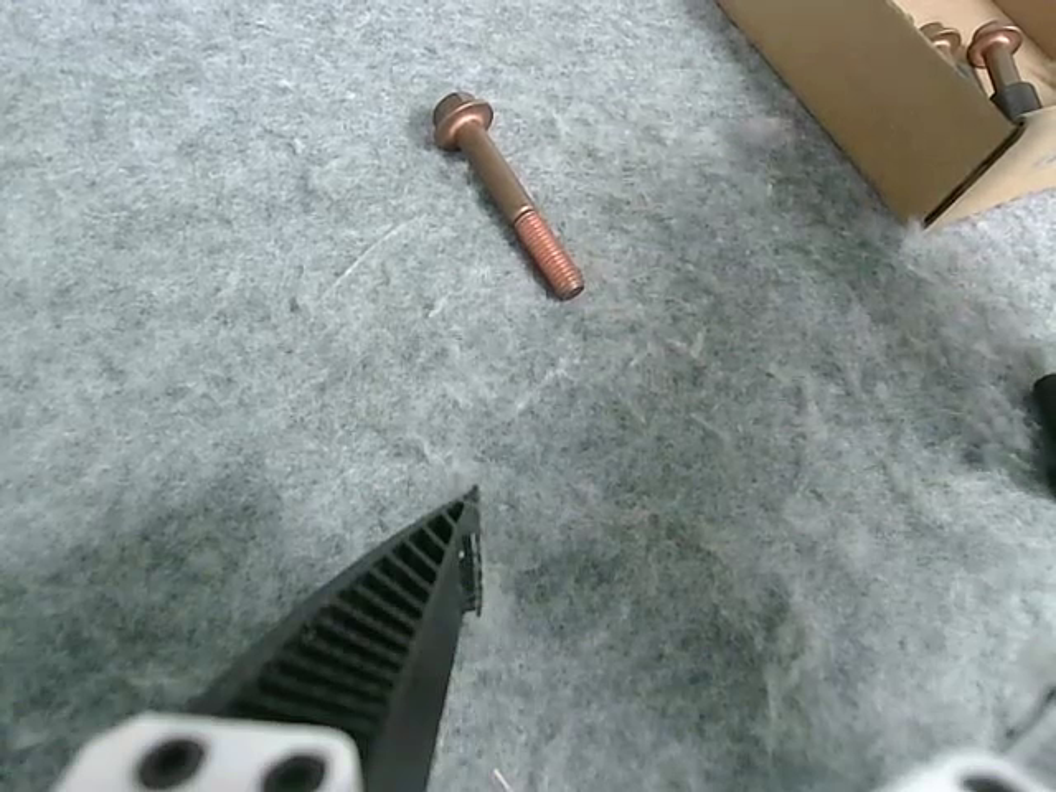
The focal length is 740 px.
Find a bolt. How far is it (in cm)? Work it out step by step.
Location: (507, 197)
Opposite edges: (448, 96), (556, 295)
Apparent span = √((556 − 448)² + (295 − 96)²) = 226 px
Physical span ≈ 7.6 cm
Depth = focal length × physical span ÷ apparent span = 740 × 7.6 ÷ 226 = 24.9 cm
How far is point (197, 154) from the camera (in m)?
0.23
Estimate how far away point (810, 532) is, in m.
0.20
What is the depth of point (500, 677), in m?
0.17
